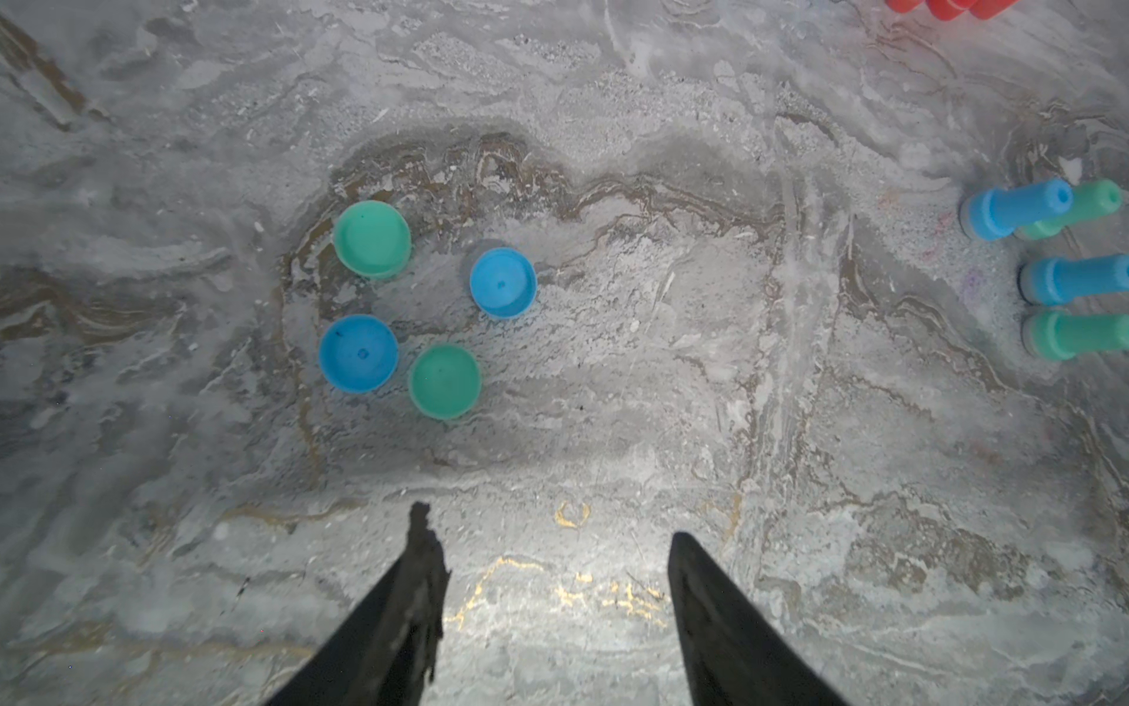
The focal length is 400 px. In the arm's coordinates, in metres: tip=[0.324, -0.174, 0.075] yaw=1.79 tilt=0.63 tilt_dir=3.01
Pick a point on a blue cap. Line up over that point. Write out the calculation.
Blue cap: pixel (358, 354)
Spot straight below the gripper: (516, 487)
Offset right in the image: about -0.059 m
Offset up in the image: about 0.049 m
Image right, in the arm's axes = (cos(yaw), sin(yaw)) = (cos(1.79), sin(1.79)) = (-0.217, 0.976)
Image up, in the arm's axes = (-sin(yaw), cos(yaw)) = (-0.976, -0.217)
Move = offset right * image right + offset up * image up = -0.059 * (-0.217, 0.976) + 0.049 * (-0.976, -0.217) = (-0.035, -0.068) m
New position = tip + move = (0.324, -0.174) + (-0.035, -0.068) = (0.289, -0.242) m
Distance to move = sqrt((-0.035)^2 + (-0.068)^2) = 0.076 m
Lined up before the move (within 0.02 m)? 0.076 >= 0.02, so no
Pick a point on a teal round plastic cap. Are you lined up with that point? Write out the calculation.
Teal round plastic cap: pixel (370, 231)
Spot straight below the gripper: (516, 487)
Offset right in the image: about -0.056 m
Offset up in the image: about 0.091 m
Image right, in the arm's axes = (cos(yaw), sin(yaw)) = (cos(1.79), sin(1.79)) = (-0.217, 0.976)
Image up, in the arm's axes = (-sin(yaw), cos(yaw)) = (-0.976, -0.217)
Move = offset right * image right + offset up * image up = -0.056 * (-0.217, 0.976) + 0.091 * (-0.976, -0.217) = (-0.077, -0.074) m
New position = tip + move = (0.324, -0.174) + (-0.077, -0.074) = (0.247, -0.248) m
Distance to move = sqrt((-0.077)^2 + (-0.074)^2) = 0.107 m
Lined up (within 0.02 m)? 0.107 >= 0.02, so no
